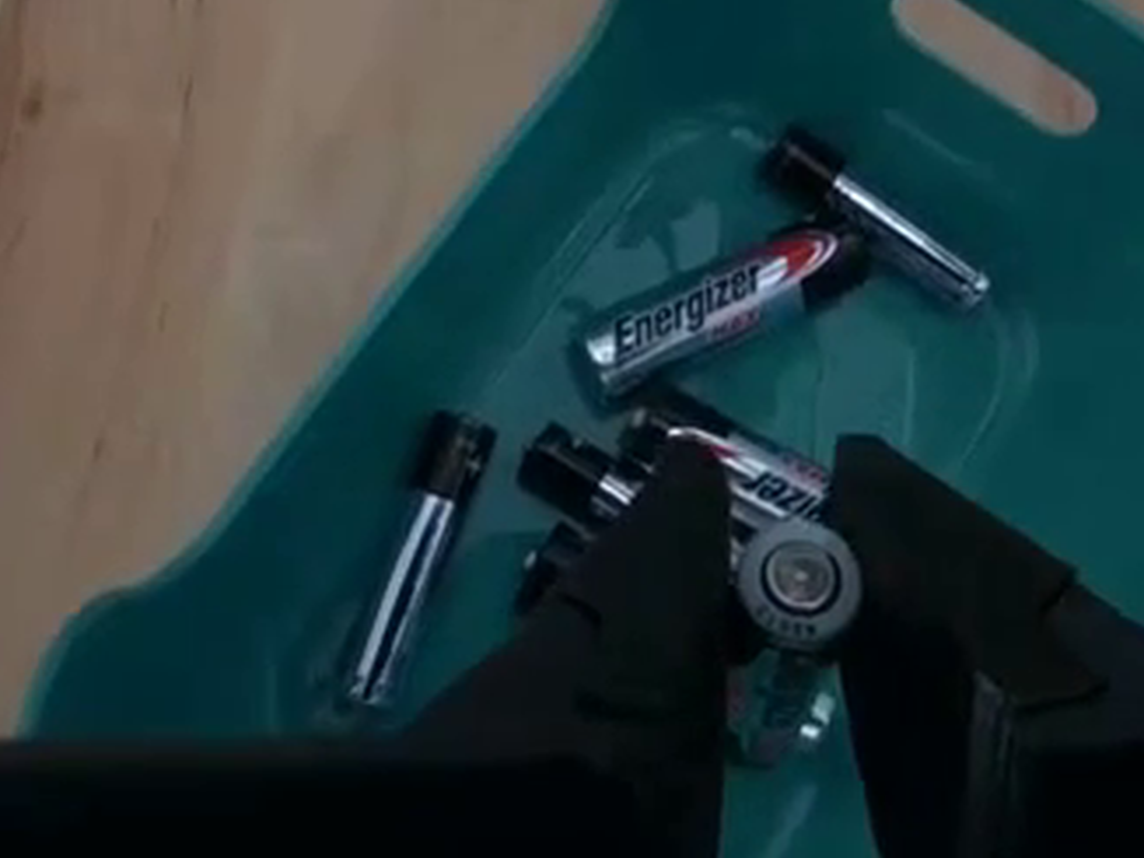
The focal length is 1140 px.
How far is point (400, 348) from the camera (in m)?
0.160
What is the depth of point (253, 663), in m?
0.159
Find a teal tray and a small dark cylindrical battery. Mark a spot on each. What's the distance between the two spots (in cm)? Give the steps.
Teal tray: at (1103, 400), depth ≈ 17.6 cm
Small dark cylindrical battery: at (806, 173), depth ≈ 19.0 cm
Difference across the image ≈ 5.8 cm
Depth difference = 19.0 - 17.6 = 1.4 cm
Total distance = √(difference across the image² + depth difference²) = √(5.8² + 1.4²) = 6.0 cm
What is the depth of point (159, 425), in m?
0.177
